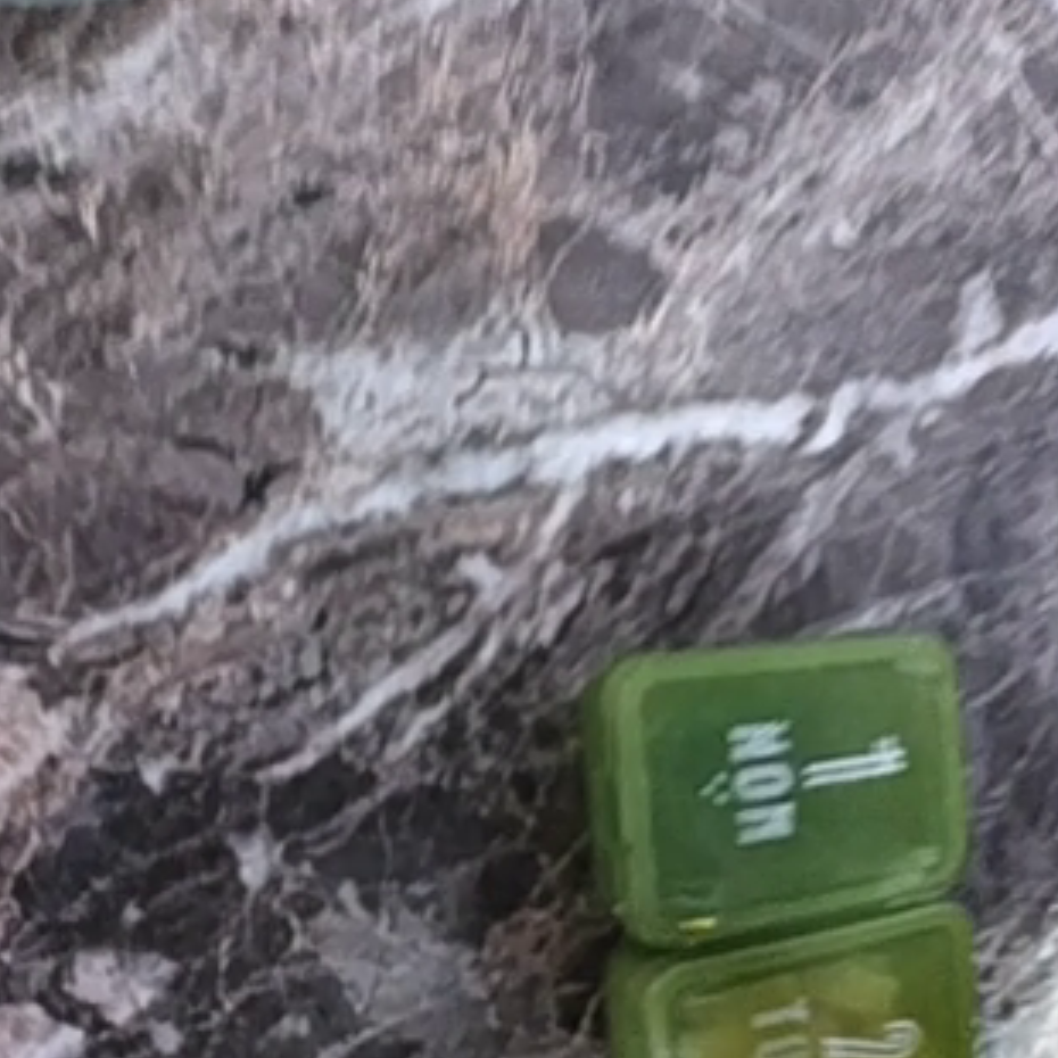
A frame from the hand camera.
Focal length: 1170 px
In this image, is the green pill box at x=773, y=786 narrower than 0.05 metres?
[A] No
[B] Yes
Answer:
B
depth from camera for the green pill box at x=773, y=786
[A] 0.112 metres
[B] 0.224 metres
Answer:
A
